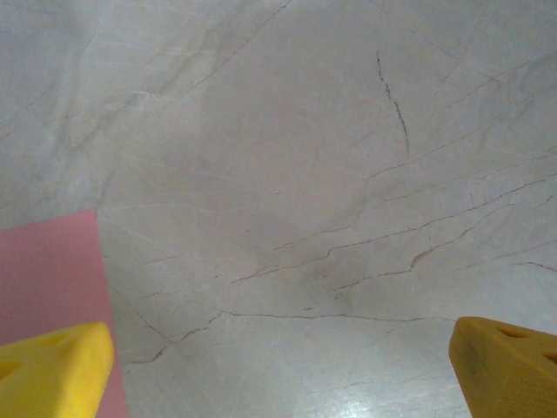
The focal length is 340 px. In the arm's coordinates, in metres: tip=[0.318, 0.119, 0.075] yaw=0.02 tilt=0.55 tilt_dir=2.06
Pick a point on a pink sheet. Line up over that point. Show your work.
Pink sheet: at (53, 280)
Spot straight below the gripper: (318, 291)
Error right in the picture ≈ -0.157 m
Error up in the picture ≈ -0.001 m
Picture right, in the arm's axes = (cos(yaw), sin(yaw)) = (cos(0.02), sin(0.02)) = (1.000, 0.020)
Picture up, in the arm's axes = (-sin(yaw), cos(yaw)) = (-0.020, 1.000)
Move = error right · picture right + error up · picture up = -0.157 · (1.000, 0.020) + (-0.001) · (-0.020, 1.000) = (-0.157, -0.004) m
New position = tip + move = (0.318, 0.119) + (-0.157, -0.004) = (0.161, 0.115) m
Length of the move = √((-0.157)² + (-0.004)²) = 0.157 m
Lined up already (within 0.02 m)? 0.157 ≥ 0.02, so no
